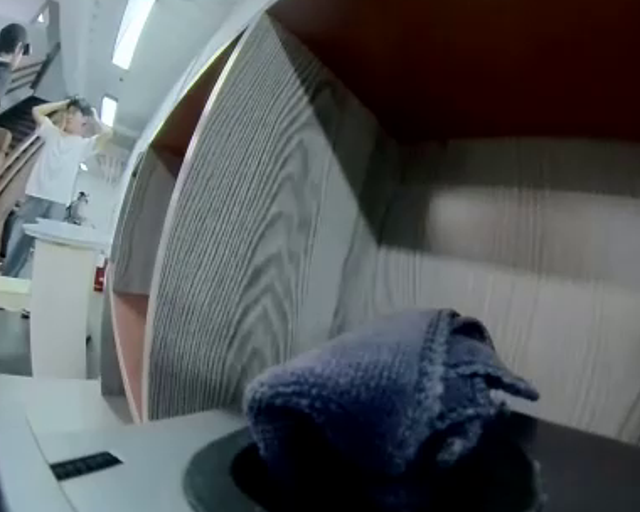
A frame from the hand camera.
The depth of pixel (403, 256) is 17.0 cm.
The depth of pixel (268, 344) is 12.7 cm.
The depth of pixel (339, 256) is 15.7 cm.
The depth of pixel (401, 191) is 17.9 cm.
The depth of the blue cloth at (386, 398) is 5.0 cm.
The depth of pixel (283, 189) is 12.4 cm.
